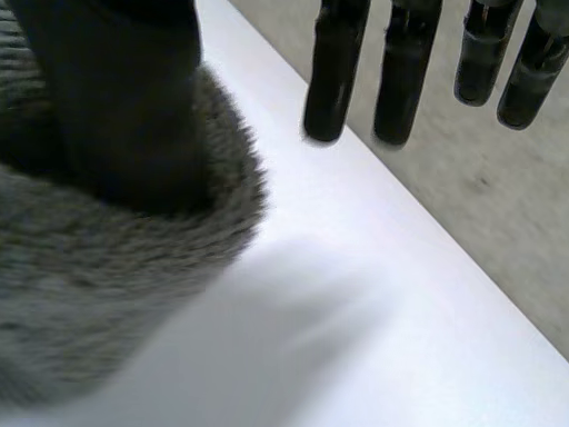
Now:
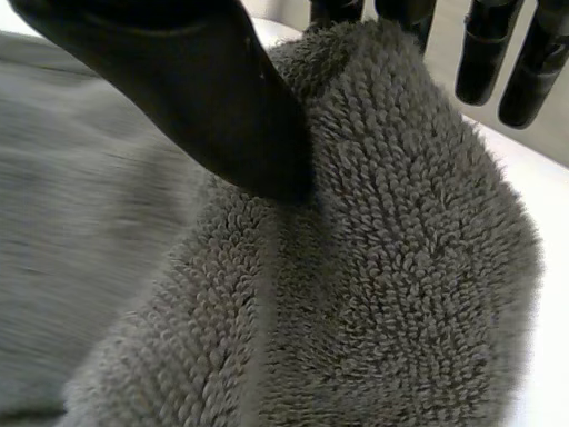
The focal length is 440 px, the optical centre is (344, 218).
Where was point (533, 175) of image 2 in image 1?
[349, 168]
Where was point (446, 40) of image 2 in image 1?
out of view
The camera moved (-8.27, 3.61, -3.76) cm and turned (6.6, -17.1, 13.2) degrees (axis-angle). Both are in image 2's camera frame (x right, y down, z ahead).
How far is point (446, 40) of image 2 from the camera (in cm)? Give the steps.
Match in image 1: out of view, so can't triangulate
Depth by eye ≈ 68.2 cm
